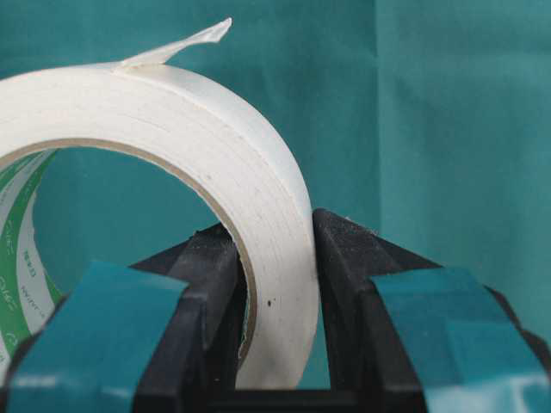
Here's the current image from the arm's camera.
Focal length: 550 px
> What's the distance from my viewpoint to the point at (421, 192)?
about 34.4 centimeters
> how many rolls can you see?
there's just one roll.
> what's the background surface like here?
teal, smooth cloth-like surface
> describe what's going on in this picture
a gripper with two dark fingers is closed around the edge of a roll of whitish tape. the loose end of the tape sticks up at the top, and there's green and white printing on the inside of the roll. everything is seen against a plain teal background.
